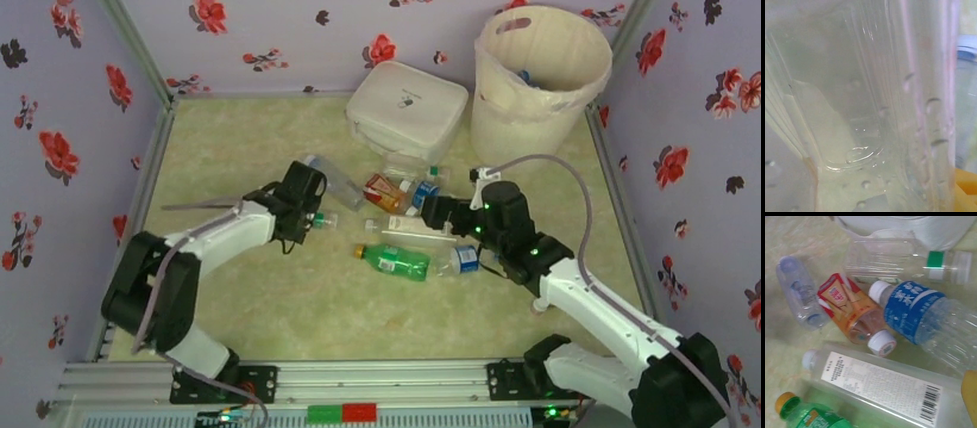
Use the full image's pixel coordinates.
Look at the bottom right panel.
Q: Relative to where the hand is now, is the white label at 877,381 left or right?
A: right
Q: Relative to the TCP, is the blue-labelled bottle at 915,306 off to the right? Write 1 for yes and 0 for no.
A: 1
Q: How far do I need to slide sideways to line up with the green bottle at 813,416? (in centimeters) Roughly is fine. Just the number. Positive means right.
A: -4
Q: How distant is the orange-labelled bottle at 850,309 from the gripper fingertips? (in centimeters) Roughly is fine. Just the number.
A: 17
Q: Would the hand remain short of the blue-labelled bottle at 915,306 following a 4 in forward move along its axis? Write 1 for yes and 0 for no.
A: 1
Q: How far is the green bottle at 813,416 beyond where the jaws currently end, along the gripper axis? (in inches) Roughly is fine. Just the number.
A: 3
